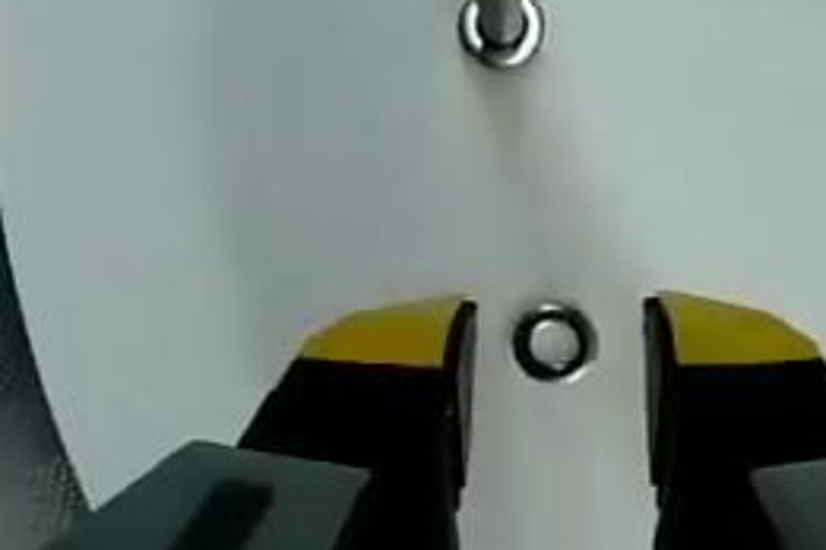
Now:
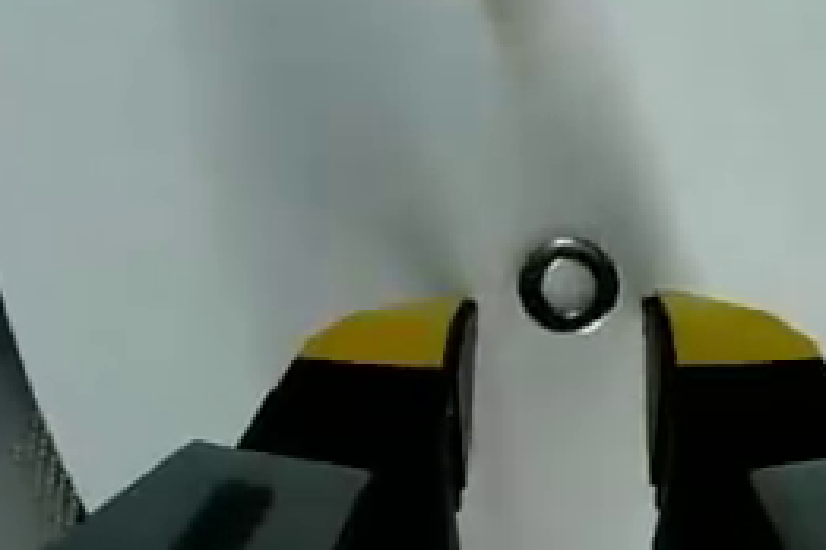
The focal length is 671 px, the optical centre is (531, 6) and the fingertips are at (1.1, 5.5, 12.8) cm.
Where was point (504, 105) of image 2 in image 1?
[497, 191]
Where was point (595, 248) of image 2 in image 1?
[579, 314]
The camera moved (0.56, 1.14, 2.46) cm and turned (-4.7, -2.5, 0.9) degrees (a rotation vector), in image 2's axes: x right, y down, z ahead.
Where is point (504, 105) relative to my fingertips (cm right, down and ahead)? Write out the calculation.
In image 1: (497, 191)
Lens distortion: too large to triangulate
Depth by eye ≈ 13.7 cm
Right of the camera = (x − centre x) × depth / focal length = (504 − 531) × 13.7 / 671 = -0.6 cm
Down from the camera = (y − centre y) × depth / focal length = (105 − 6) × 13.7 / 671 = 2.0 cm
Offset = (right, down, depth) − fingertips = (-0.6, 2.0, 13.7) − (1.1, 5.5, 12.8) = (-1.7, -3.5, 0.9) cm
Between the fingers? no
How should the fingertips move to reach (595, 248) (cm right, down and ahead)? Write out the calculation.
In image 1: (579, 314)
Lens distortion: too large to triangulate
Depth by eye ≈ 13.0 cm
Right of the camera ≈ 1.3 cm
Down from the camera ≈ 4.9 cm
Offset = (right, down, depth) − fingertips = (1.3, 4.9, 13.0) − (1.1, 5.5, 12.8) = (0.2, -0.6, 0.2) cm
Between the fingers? yes
